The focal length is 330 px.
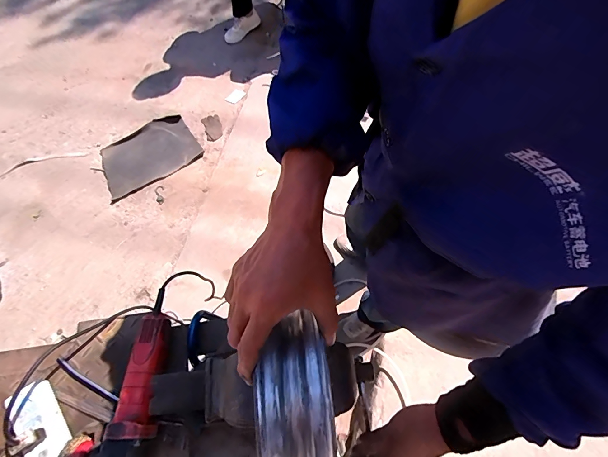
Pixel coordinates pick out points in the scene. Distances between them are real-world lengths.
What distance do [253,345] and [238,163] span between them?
4.597 feet

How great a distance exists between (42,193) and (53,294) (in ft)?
1.568

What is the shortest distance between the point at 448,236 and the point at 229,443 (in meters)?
0.531

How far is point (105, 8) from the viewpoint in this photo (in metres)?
2.130

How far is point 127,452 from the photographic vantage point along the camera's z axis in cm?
51.3

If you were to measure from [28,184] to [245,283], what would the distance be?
5.667ft

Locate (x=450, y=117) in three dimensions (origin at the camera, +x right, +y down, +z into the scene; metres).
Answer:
(0.108, -0.082, 0.245)

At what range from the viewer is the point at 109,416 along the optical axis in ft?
1.936

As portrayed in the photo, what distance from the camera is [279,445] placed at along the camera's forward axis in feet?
1.020

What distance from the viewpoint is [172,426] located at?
0.579m

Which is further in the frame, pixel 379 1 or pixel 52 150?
pixel 52 150

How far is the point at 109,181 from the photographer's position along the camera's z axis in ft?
5.087

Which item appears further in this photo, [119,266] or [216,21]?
[216,21]

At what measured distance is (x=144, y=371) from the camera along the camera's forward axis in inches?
22.18

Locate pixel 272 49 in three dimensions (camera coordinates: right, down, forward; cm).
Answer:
(-18.9, -106.1, 197.0)

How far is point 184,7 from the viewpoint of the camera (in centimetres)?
213.1

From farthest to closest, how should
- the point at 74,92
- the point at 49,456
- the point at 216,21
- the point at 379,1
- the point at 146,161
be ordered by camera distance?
the point at 216,21
the point at 74,92
the point at 146,161
the point at 49,456
the point at 379,1

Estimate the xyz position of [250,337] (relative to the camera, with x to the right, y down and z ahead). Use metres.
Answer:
(-0.050, 0.100, 0.305)

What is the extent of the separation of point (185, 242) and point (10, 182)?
34.74 inches

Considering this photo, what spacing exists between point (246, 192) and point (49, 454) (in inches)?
45.42

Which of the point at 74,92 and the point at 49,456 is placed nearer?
the point at 49,456

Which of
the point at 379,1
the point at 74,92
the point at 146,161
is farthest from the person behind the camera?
the point at 74,92

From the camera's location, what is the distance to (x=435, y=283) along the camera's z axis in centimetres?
46.5
